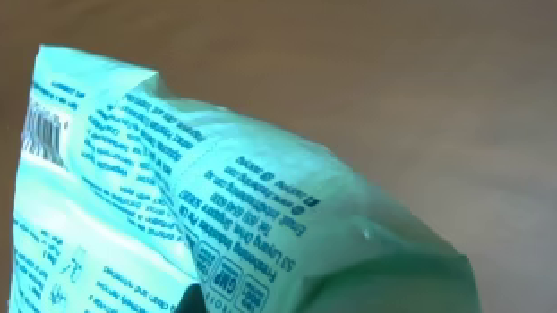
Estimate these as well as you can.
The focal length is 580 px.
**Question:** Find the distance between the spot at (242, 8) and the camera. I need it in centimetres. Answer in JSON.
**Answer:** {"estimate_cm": 39.9}

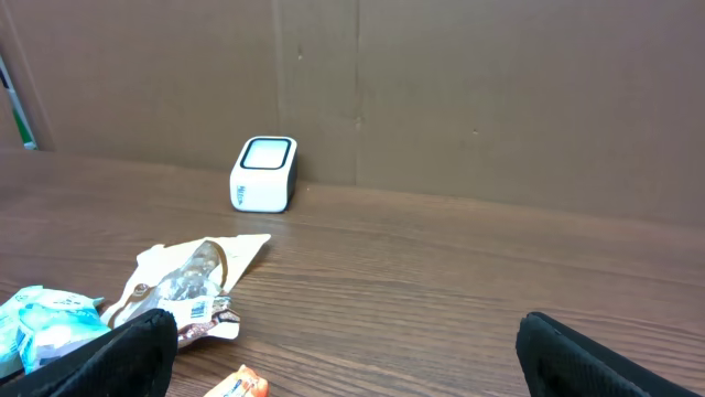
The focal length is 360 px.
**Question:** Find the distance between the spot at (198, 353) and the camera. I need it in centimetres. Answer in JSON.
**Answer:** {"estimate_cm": 31.3}

